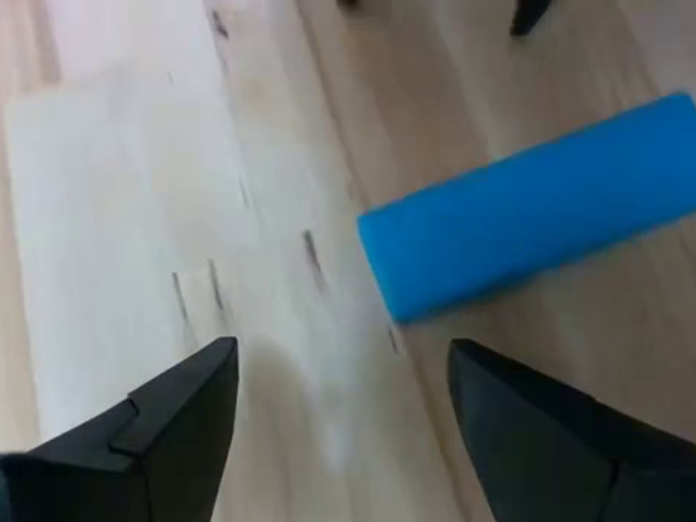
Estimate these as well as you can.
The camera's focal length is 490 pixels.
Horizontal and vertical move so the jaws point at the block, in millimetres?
45 millimetres to the right, 34 millimetres up
